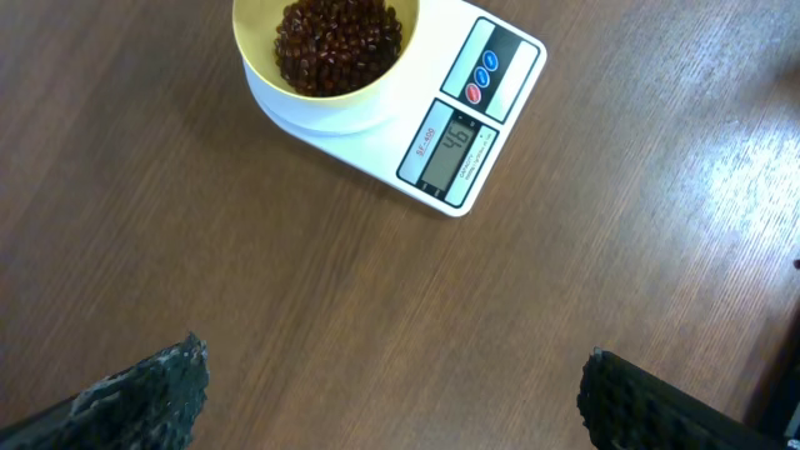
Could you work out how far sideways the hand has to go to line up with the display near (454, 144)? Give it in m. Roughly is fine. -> right by 0.04 metres
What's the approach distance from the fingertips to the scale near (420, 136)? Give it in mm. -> 233 millimetres
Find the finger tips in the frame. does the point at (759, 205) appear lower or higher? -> higher
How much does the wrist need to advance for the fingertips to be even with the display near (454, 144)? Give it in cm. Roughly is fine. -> 23 centimetres
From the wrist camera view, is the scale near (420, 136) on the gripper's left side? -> no
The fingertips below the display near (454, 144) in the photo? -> yes
